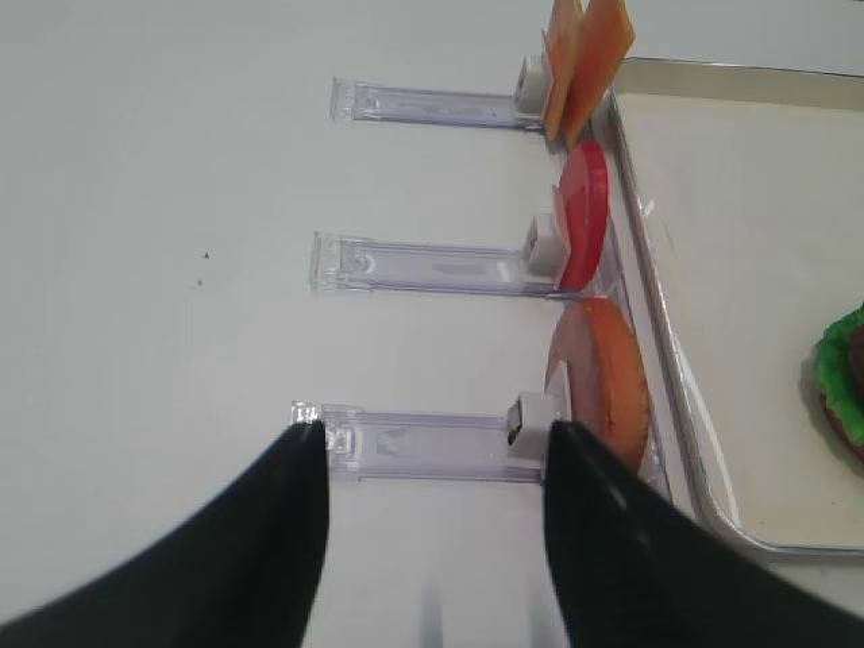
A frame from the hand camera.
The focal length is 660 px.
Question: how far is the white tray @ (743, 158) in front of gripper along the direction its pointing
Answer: ~377 mm

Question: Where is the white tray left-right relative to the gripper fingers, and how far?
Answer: right 226 mm

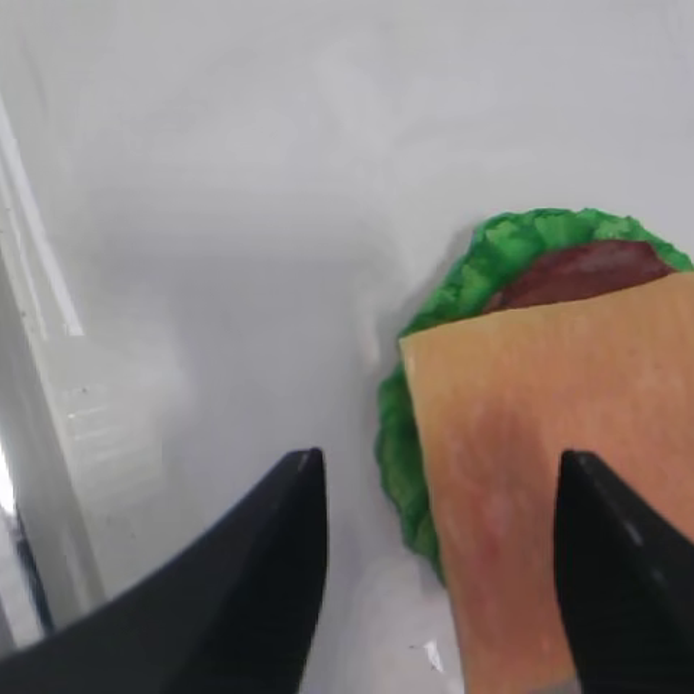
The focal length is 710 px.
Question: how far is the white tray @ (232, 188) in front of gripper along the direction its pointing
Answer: ~85 mm

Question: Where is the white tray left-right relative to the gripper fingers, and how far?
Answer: left 55 mm

